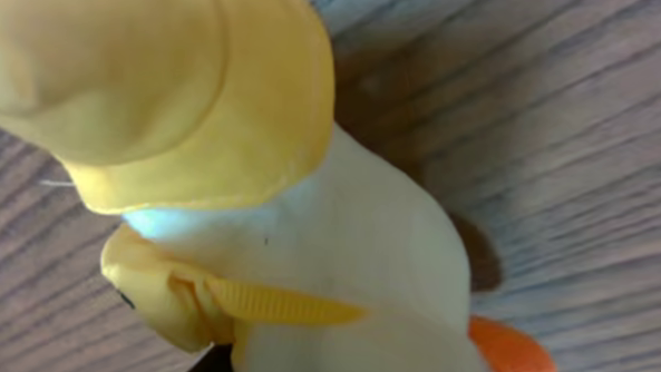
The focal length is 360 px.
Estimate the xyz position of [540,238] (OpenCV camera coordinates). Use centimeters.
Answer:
(6.3, 1.6, 10.8)

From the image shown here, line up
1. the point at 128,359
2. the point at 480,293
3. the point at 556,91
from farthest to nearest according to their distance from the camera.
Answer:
the point at 128,359 > the point at 480,293 > the point at 556,91

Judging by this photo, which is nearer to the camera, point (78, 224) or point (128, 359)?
point (78, 224)

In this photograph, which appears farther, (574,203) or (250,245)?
(574,203)

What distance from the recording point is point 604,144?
3.80 inches

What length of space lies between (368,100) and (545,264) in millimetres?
75

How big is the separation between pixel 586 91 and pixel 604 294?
65 millimetres

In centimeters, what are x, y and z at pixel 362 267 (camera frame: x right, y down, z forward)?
(0.6, 1.6, 7.0)

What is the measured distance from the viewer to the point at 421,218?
8.1cm

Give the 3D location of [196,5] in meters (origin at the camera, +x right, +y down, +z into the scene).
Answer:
(-0.022, -0.029, 0.059)

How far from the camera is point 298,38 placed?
70 mm

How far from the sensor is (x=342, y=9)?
0.092 metres

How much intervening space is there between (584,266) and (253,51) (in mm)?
113

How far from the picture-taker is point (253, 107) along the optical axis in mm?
66

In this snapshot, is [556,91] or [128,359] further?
[128,359]

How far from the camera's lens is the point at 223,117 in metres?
0.064

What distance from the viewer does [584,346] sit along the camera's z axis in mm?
120

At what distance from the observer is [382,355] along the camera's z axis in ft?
0.197

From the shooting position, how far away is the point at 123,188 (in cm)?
6.7

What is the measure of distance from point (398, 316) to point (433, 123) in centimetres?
5.5

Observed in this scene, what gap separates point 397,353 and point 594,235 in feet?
0.269

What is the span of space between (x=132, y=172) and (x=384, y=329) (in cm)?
5.3

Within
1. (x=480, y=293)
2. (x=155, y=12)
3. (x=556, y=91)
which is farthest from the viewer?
(x=480, y=293)
